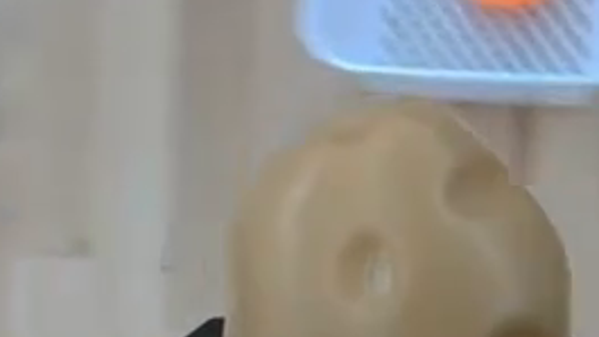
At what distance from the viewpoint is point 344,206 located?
3.19 inches

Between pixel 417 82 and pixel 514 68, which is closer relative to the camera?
pixel 417 82

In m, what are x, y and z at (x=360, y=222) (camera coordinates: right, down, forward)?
(0.007, 0.006, 0.080)

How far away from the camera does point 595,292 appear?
0.352 meters

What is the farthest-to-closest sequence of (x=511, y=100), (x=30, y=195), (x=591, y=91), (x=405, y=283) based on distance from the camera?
(x=30, y=195) → (x=511, y=100) → (x=591, y=91) → (x=405, y=283)

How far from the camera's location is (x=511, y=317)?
0.076 meters

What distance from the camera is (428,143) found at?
0.274 ft

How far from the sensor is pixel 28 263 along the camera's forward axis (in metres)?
0.423

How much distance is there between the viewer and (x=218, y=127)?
410 millimetres

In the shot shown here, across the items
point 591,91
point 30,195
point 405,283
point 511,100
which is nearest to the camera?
point 405,283

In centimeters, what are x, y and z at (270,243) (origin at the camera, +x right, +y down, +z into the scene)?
(-0.3, 0.9, 8.4)

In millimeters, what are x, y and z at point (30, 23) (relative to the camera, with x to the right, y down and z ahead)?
(-157, -84, 445)

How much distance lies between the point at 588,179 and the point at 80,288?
0.281 metres

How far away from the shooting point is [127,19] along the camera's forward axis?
0.432 meters

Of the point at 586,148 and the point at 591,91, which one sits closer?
the point at 591,91

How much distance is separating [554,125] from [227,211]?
0.584ft

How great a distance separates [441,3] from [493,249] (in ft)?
1.092

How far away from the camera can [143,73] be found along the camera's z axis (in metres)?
0.425

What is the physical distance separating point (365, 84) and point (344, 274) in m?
0.322

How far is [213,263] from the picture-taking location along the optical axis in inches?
15.71

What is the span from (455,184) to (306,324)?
0.023 metres

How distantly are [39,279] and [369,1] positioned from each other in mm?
240

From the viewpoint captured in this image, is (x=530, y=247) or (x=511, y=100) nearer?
(x=530, y=247)
